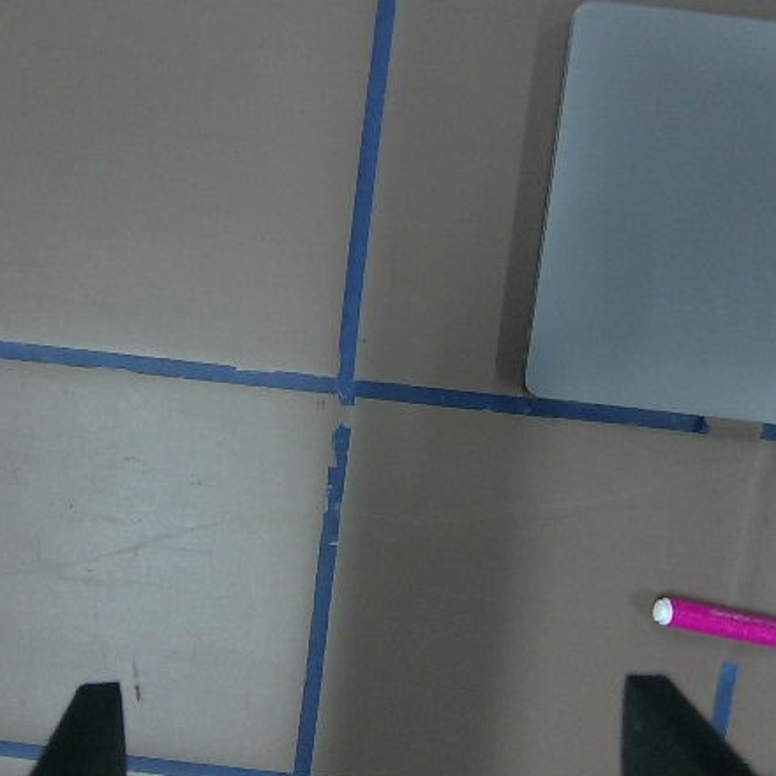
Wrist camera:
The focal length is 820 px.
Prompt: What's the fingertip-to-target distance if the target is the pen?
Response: approximately 38.1 centimetres

